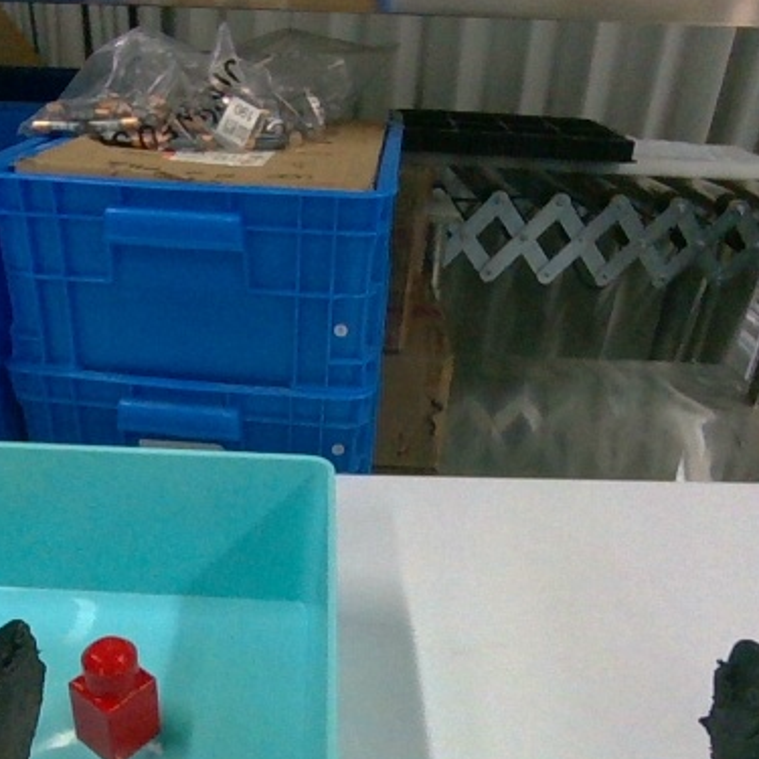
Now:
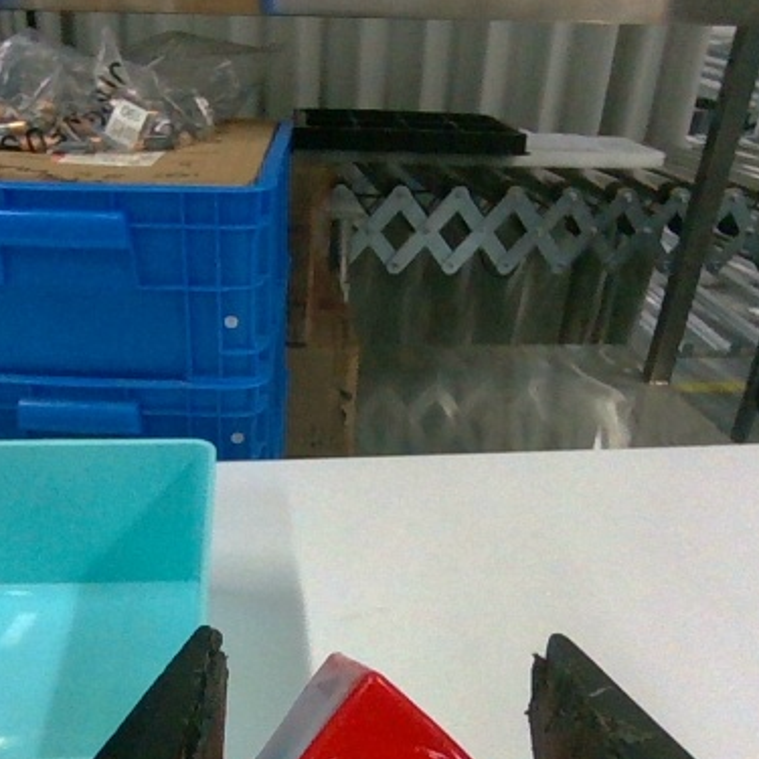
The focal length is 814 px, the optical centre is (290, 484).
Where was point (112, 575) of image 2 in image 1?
[215, 589]
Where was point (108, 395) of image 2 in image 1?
[209, 399]
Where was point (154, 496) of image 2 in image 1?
[265, 512]
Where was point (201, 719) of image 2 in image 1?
on the gripper
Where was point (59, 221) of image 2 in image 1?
[175, 221]
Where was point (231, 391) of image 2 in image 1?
[335, 401]
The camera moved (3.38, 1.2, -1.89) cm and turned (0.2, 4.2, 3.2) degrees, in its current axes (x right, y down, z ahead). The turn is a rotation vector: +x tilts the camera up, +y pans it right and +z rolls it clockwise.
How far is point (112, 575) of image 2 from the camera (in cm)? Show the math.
Match in image 1: (215, 589)
Lens distortion: small
Without the rotation = (215, 589) rotated by (-0.2, -4.2, -3.2) degrees = (160, 599)
Disparity in x = 160 - 112 = 48 px
Pixels from centre = 160 - 290 = -130 px
Depth = (focal length * move right - pixels from centre * move ahead) / disparity = (814 * 3.38 - (-130) * (-1.89)) / 48 = (2751.32 - 245.7) / 48 = 2505.62 / 48 = 52.2 cm
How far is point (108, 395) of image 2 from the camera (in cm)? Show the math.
Match in image 1: (209, 399)
Lens distortion: small
Without the rotation = (209, 399) rotated by (-0.2, -4.2, -3.2) degrees = (144, 407)
Disparity in x = 144 - 108 = 36 px
Pixels from centre = 144 - 290 = -146 px
Depth = (focal length * move right - pixels from centre * move ahead) / disparity = (814 * 3.38 - (-146) * (-1.89)) / 36 = (2751.32 - 275.94) / 36 = 2475.38 / 36 = 68.8 cm
